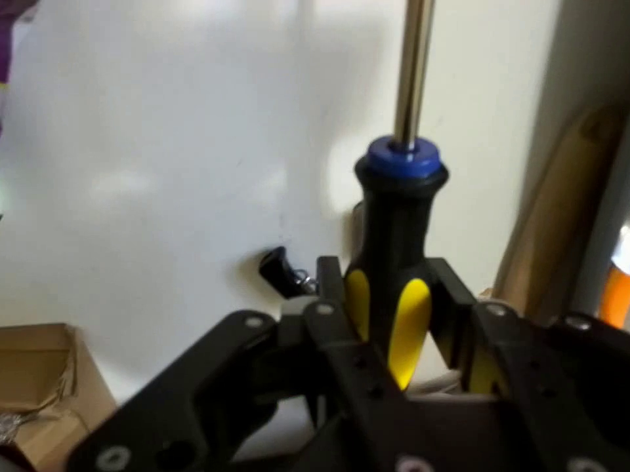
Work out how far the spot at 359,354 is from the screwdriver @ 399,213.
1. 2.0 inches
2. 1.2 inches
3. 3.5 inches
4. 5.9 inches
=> 1
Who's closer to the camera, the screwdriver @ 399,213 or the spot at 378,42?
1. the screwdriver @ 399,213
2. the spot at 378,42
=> 1
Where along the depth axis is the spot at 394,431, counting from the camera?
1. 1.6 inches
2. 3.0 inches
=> 2
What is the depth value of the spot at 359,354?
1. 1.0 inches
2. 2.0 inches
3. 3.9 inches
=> 3
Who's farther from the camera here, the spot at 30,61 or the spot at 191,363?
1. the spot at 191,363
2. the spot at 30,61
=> 2
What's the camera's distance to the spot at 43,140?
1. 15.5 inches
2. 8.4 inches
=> 2
